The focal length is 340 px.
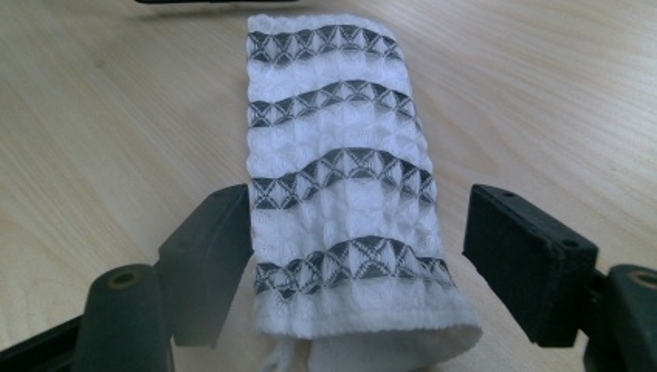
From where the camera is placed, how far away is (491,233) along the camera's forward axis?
0.084m

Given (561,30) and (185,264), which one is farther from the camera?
(561,30)

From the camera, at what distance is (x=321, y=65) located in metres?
0.135

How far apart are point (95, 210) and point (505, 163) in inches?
7.29

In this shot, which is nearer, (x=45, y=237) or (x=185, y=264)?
(x=185, y=264)

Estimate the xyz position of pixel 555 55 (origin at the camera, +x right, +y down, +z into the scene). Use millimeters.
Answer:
(128, -73, 187)

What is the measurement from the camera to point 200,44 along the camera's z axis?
7.84 inches

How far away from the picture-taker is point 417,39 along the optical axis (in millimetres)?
196

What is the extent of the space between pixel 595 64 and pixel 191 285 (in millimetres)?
226

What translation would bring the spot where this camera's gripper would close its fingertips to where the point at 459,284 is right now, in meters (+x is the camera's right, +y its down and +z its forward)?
(0.041, 0.031, 0.015)

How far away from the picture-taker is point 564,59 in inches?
7.29

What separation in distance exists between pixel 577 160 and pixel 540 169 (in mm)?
19

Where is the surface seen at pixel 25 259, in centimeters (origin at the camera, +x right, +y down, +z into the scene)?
(-12.4, 3.0, 13.7)

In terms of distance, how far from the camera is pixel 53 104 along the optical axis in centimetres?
17.9

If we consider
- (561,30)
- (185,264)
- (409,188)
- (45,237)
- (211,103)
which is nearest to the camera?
(185,264)

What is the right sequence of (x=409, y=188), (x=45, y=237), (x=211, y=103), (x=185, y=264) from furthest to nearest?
(x=211, y=103), (x=45, y=237), (x=409, y=188), (x=185, y=264)

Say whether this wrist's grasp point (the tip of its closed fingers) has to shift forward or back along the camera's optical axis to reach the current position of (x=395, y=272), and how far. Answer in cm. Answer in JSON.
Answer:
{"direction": "back", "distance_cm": 2.0}

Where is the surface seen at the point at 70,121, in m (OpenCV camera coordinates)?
(-0.133, -0.033, 0.173)

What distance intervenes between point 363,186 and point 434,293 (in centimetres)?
3.8

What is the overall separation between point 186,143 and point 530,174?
16.1 centimetres

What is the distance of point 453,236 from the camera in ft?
0.449

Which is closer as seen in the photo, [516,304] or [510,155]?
[516,304]

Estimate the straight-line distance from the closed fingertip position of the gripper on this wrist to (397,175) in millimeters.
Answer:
18

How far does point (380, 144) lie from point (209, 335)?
0.247ft

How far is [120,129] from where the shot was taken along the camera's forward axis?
16.9cm

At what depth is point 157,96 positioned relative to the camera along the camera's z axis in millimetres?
179

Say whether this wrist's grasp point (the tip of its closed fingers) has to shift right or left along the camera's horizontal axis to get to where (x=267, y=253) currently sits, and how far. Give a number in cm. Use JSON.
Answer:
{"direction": "left", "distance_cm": 2.6}
